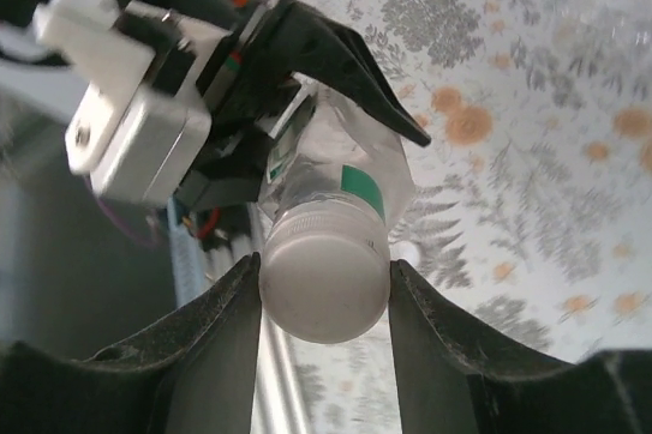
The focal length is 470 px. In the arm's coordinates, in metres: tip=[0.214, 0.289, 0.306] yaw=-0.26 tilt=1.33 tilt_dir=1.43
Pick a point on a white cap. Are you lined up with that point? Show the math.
White cap: pixel (323, 275)
Where the gripper would land if lowered straight down: (327, 267)
Gap right in the picture: about 0.005 m
Gap up in the picture: about -0.006 m
Picture right, in the arm's axes = (cos(yaw), sin(yaw)) = (cos(-0.26), sin(-0.26)) = (0.966, -0.257)
Picture up, in the arm's axes = (-sin(yaw), cos(yaw)) = (0.257, 0.966)
Move = gap right * picture right + gap up * picture up = 0.005 * (0.966, -0.257) + (-0.006) * (0.257, 0.966) = (0.003, -0.007) m
Target = tip + move = (0.214, 0.289) + (0.003, -0.007) = (0.217, 0.282) m
Length of the move = sqrt(0.003^2 + (-0.007)^2) = 0.008 m
Lined up (within 0.02 m)? 0.008 < 0.02, so yes
